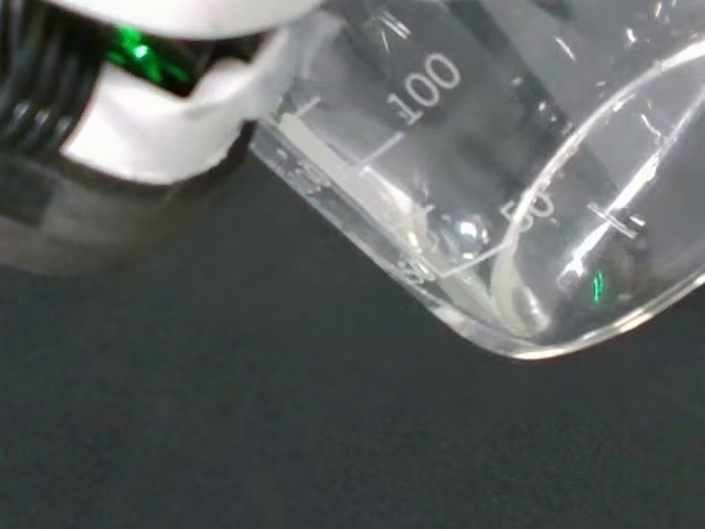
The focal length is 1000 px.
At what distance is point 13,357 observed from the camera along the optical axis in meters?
0.248

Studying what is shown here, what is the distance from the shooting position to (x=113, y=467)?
0.236 m

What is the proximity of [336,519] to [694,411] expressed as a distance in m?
0.087

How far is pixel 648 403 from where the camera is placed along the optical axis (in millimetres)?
237

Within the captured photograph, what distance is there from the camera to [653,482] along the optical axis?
230 millimetres

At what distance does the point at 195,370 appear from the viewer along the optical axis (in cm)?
24.4

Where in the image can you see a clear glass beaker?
(566, 138)

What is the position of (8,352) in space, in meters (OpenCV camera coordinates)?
(-0.086, 0.022, 0.248)

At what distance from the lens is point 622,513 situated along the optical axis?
22.8 cm

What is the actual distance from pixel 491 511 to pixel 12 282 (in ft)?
0.435

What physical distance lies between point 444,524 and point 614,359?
0.187 feet

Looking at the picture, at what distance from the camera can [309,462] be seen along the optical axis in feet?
0.771

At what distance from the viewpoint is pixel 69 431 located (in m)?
0.240

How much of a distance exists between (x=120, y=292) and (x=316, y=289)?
0.050 metres

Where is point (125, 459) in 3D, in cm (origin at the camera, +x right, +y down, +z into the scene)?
(-5.4, 4.7, 23.7)
